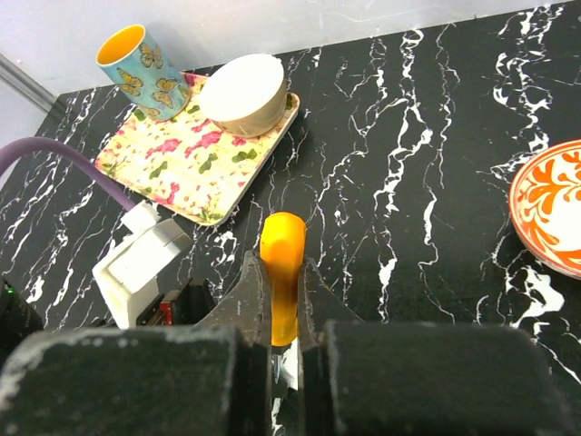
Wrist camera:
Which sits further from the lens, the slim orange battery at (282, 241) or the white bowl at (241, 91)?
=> the white bowl
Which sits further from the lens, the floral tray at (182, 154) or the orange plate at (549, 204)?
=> the floral tray
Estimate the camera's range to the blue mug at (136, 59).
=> approximately 19 inches
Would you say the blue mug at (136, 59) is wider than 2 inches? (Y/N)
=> Y
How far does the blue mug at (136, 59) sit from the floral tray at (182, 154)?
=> approximately 5 inches
